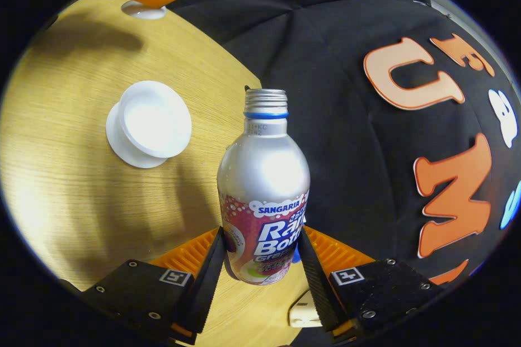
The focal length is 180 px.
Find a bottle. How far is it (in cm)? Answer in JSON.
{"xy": [262, 185], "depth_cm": 8.7}
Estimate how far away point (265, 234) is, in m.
0.096
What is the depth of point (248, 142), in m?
0.096
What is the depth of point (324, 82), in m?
0.470
